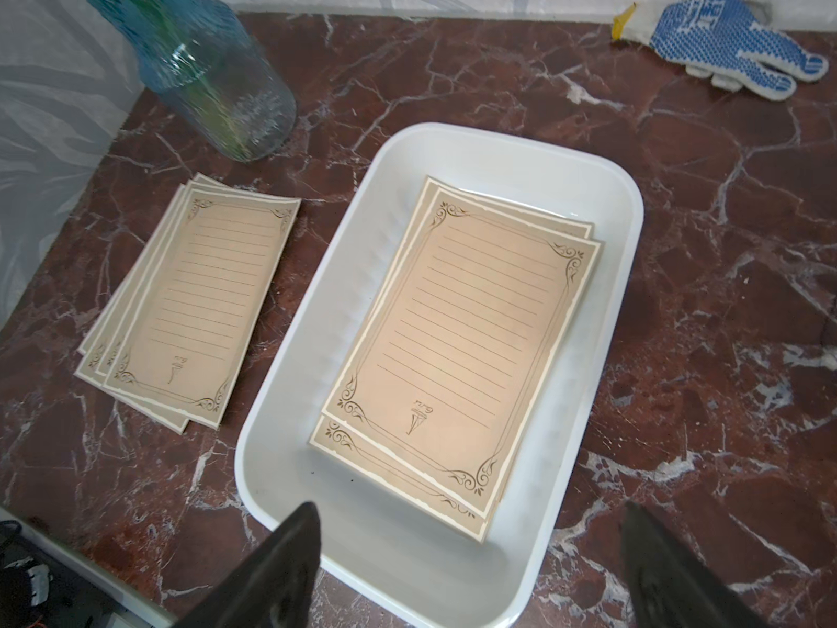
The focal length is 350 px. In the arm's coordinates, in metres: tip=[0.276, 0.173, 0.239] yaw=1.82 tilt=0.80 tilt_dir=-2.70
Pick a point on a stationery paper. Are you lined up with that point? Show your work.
Stationery paper: pixel (439, 382)
Where the gripper would land, going straight down: (521, 466)
Offset right in the image ~ -0.075 m
Offset up in the image ~ 0.069 m
Image right, in the arm's axes = (cos(yaw), sin(yaw)) = (cos(1.82), sin(1.82)) = (-0.247, 0.969)
Image up, in the arm's axes = (-sin(yaw), cos(yaw)) = (-0.969, -0.247)
Move = offset right * image right + offset up * image up = -0.075 * (-0.247, 0.969) + 0.069 * (-0.969, -0.247) = (-0.048, -0.090) m
Goal = tip + move = (0.276, 0.173) + (-0.048, -0.090) = (0.228, 0.083) m
Distance to move = sqrt((-0.048)**2 + (-0.090)**2) = 0.102 m
Lined up (within 0.02 m)? 0.102 >= 0.02, so no
